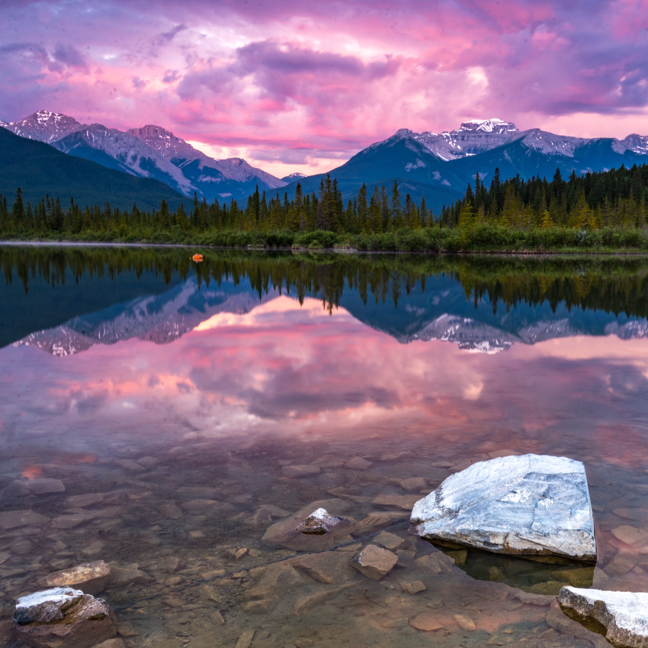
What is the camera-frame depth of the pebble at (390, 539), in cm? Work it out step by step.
Opposite edges: (377, 534), (405, 547)
Physical span parallel to the image plane ~ 32.0 cm
Span in the image = sqrt((405 - 377)**2 + (547 - 534)**2) = 31 px
Focal length ~ 630 px
Depth = focal length * physical span / span in the image = 630 * 32.0 / 31 = 650.3 cm
